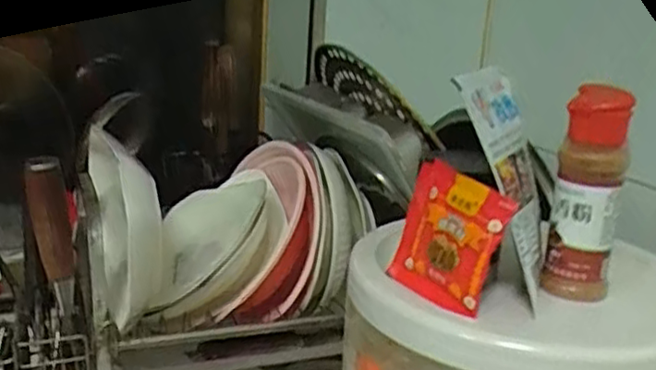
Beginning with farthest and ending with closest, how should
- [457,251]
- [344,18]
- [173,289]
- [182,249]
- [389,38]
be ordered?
[389,38] → [344,18] → [182,249] → [173,289] → [457,251]

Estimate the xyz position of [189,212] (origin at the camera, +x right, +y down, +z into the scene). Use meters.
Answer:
(-0.129, 0.025, 0.648)

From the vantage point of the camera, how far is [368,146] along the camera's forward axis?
607 millimetres

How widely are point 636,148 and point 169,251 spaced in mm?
515

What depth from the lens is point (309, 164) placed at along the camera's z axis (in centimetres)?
58.1

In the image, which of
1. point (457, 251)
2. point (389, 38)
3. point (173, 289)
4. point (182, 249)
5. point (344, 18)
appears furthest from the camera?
point (389, 38)

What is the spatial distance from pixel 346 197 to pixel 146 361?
21.6 centimetres

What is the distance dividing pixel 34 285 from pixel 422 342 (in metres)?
0.30

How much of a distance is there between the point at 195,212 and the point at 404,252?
26.6 centimetres

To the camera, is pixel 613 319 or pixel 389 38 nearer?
pixel 613 319

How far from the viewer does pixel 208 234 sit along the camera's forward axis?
62.0 cm

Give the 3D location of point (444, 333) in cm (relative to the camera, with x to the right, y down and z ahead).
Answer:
(6.7, 8.6, 40.1)

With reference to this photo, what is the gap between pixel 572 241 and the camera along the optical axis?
1.401 ft

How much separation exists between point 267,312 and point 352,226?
0.11 meters

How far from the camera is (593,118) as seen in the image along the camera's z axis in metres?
0.41

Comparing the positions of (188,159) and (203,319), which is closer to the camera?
(203,319)

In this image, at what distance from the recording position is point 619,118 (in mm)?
412

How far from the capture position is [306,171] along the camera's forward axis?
574 mm

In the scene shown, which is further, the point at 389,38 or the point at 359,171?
the point at 389,38

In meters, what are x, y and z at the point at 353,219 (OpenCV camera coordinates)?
(0.022, 0.030, 0.612)

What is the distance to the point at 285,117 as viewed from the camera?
680mm

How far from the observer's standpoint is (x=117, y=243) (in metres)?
0.66

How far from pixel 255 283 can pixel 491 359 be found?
24.6 centimetres
